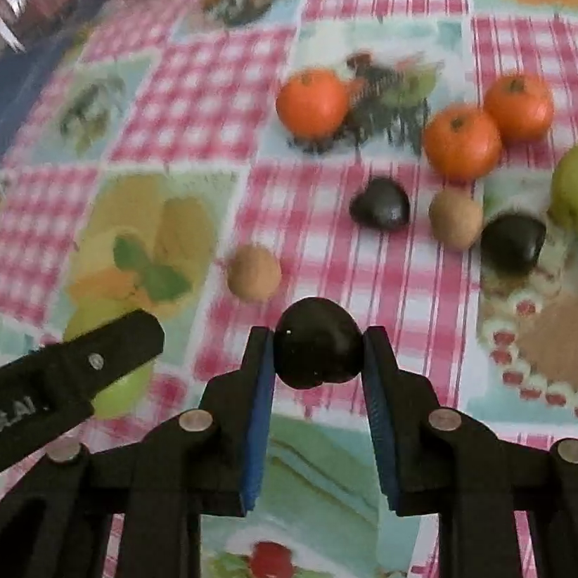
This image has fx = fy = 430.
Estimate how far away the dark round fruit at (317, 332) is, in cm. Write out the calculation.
Physical size ≈ 2.5 cm
Endpoints: (315, 297), (321, 385)
Apparent size = sqrt((321 - 315)^2 + (385 - 297)^2) = 88 px
Distance = focal length * physical size / apparent size = 430 * 2.5 / 88 = 12.2 cm
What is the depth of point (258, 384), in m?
0.092
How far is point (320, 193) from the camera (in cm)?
22.3
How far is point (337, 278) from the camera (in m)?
0.199
